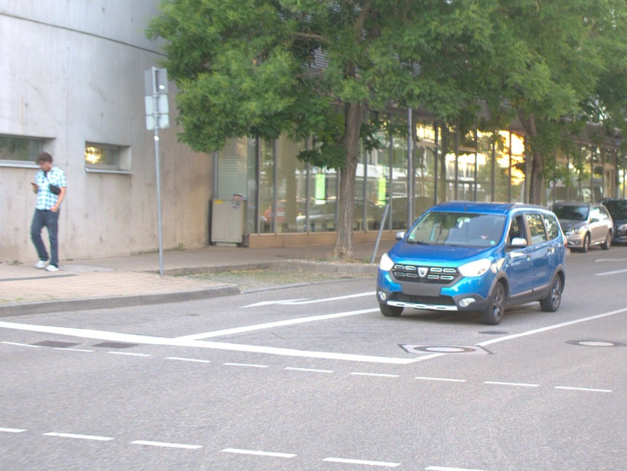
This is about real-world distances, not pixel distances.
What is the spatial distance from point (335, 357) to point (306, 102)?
42.7 ft

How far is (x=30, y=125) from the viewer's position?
2545 centimetres

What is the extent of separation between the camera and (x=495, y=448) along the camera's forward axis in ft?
34.5

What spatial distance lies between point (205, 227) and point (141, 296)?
11437mm

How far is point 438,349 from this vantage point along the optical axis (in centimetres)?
1794

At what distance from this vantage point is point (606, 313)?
24473 mm

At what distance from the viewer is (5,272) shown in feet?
78.9

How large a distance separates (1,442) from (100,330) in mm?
8277

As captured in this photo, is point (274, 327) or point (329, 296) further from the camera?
point (329, 296)

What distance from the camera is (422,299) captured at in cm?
2029

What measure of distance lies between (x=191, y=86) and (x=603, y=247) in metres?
19.7

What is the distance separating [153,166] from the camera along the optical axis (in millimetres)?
30102

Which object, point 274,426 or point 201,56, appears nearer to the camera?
point 274,426

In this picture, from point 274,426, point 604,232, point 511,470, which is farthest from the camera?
point 604,232

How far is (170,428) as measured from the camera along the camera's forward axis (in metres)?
11.3

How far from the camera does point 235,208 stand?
3560 centimetres

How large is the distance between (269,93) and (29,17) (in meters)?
4.45

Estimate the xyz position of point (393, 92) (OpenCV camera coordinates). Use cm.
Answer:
(149, -263, 2763)

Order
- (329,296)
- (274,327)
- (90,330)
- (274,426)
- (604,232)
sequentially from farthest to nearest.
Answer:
(604,232)
(329,296)
(274,327)
(90,330)
(274,426)

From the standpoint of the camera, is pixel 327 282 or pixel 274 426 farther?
pixel 327 282

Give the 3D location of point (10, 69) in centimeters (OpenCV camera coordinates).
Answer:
(-505, -273, 2487)

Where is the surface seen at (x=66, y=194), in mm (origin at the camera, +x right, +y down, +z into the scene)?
(-4080, -676, 24672)

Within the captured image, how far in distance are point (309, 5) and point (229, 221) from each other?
10262 mm
